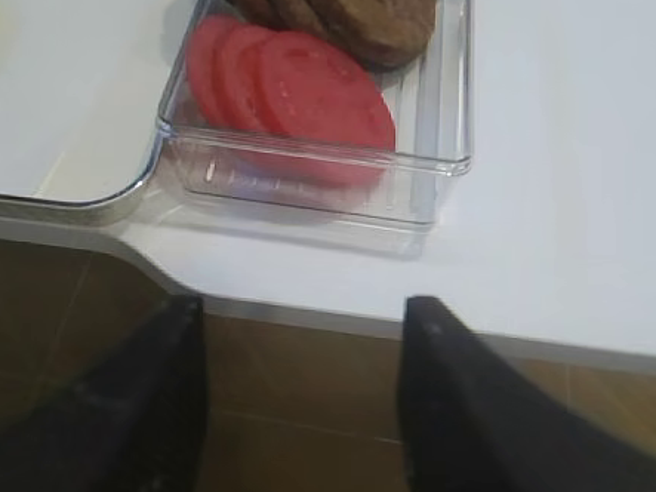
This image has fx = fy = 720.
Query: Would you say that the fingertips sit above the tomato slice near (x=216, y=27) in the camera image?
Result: no
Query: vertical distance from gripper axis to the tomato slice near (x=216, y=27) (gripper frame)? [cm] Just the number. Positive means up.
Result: 2
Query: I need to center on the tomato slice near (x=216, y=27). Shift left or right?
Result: left
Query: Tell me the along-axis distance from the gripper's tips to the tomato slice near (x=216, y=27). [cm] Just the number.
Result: 24
